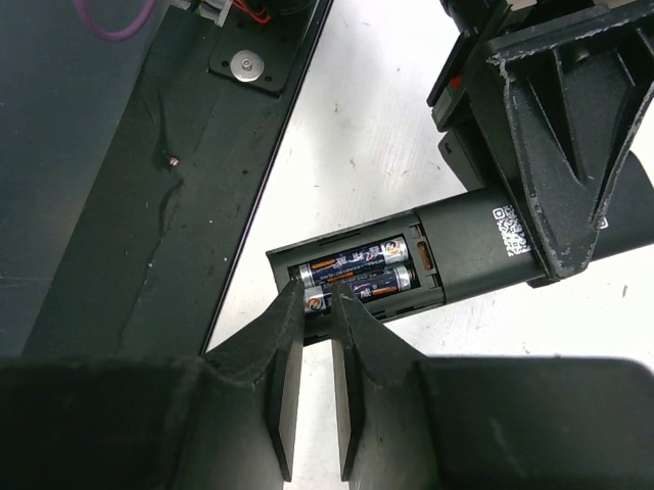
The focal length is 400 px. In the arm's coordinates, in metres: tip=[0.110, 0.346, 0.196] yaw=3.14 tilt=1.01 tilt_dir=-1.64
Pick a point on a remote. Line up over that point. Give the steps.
Remote: pixel (470, 240)
Where the gripper would land: (316, 294)
Error right in the image ≈ 0.056 m
Error up in the image ≈ 0.020 m
Image right, in the arm's axes = (cos(yaw), sin(yaw)) = (cos(3.14), sin(3.14)) = (-1.000, 0.002)
Image up, in the arm's axes = (-sin(yaw), cos(yaw)) = (-0.002, -1.000)
Move = error right * image right + error up * image up = 0.056 * (-1.000, 0.002) + 0.020 * (-0.002, -1.000) = (-0.056, -0.020) m
Target = tip + move = (0.110, 0.346) + (-0.056, -0.020) = (0.054, 0.326) m
Length of the move = sqrt((-0.056)^2 + (-0.020)^2) = 0.059 m
Lined up before the move (within 0.02 m)? 0.059 >= 0.02, so no
